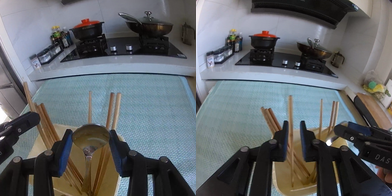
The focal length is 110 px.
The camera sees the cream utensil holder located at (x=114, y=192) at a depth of 96 millimeters.
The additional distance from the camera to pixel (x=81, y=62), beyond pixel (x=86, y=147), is 454 millimeters.
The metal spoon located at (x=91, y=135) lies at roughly 106 millimeters from the camera.
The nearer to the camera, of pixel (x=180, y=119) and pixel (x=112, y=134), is pixel (x=112, y=134).
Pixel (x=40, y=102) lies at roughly 474 millimeters from the camera.
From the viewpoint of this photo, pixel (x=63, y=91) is 496 millimeters away.
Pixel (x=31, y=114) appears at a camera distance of 134 millimeters.
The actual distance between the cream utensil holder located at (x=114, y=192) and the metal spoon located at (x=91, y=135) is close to 82 millimeters.
